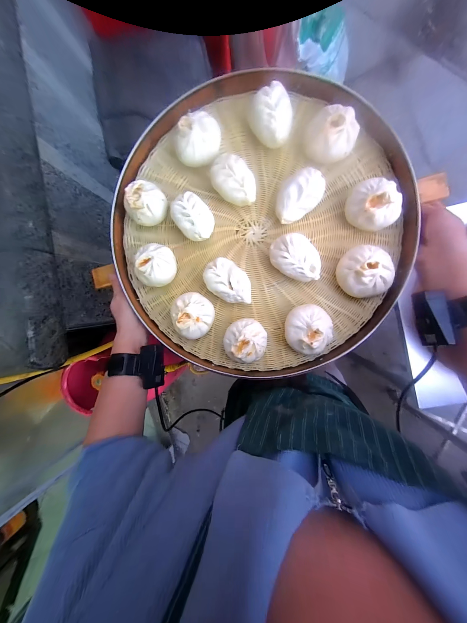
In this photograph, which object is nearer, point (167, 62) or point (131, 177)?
point (131, 177)

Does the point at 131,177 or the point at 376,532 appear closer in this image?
the point at 376,532

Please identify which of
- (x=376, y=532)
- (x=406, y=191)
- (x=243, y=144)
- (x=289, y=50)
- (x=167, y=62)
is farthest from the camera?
(x=289, y=50)

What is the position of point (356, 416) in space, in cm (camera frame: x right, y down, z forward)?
(14.5, 12.5, 24.5)

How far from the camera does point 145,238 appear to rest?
38.7cm

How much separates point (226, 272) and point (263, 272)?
0.237 feet

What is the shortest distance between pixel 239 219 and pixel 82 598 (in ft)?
1.410

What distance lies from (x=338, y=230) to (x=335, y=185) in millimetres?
72

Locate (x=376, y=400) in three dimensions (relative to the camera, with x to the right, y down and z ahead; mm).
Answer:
(814, 506, 1175)

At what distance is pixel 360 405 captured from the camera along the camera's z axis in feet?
1.556

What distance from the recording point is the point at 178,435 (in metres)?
1.272

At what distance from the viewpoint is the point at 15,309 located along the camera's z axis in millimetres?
345

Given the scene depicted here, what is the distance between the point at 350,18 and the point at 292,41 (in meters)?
0.700

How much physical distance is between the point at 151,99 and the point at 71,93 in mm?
220

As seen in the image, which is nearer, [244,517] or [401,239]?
[244,517]

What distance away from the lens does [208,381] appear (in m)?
1.294

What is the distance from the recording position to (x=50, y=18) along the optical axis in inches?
22.87

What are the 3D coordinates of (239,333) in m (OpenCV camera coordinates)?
(0.010, 0.035, 0.328)

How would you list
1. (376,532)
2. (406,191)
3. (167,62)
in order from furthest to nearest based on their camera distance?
(167,62)
(406,191)
(376,532)

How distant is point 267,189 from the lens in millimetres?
358

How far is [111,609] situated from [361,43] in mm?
2178

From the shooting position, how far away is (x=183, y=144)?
340 mm

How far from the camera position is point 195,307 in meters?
0.339
